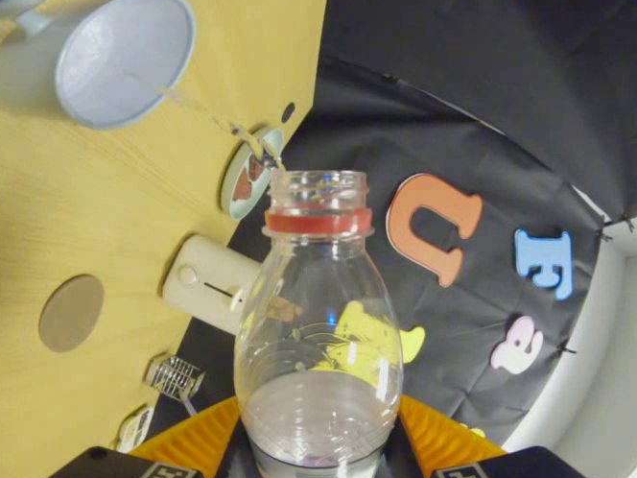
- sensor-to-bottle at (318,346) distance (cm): 8.8
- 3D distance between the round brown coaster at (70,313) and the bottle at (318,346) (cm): 38.0
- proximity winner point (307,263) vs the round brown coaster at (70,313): point (307,263)
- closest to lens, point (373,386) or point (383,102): point (373,386)
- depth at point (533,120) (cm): 76.3
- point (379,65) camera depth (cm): 82.0
